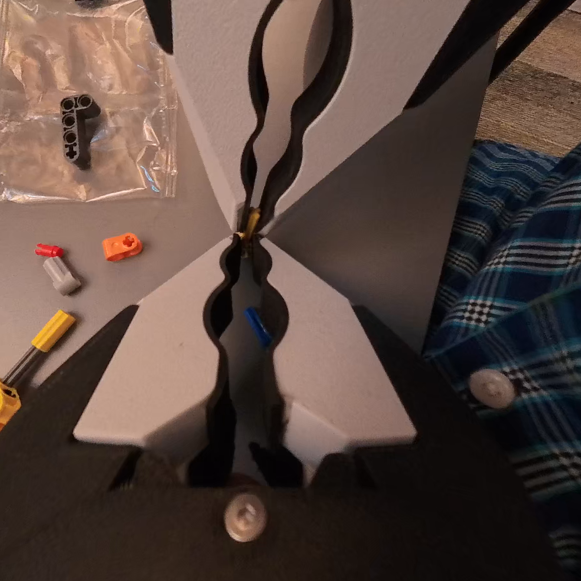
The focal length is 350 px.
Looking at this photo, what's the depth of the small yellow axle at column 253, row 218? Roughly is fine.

12 centimetres

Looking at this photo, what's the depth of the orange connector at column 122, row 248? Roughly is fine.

14 centimetres

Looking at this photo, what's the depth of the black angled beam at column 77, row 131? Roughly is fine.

14 centimetres

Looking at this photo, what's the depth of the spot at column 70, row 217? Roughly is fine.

14 centimetres

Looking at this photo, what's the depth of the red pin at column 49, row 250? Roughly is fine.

13 centimetres

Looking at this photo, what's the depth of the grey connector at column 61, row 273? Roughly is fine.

13 centimetres

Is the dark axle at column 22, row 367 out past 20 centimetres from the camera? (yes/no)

no

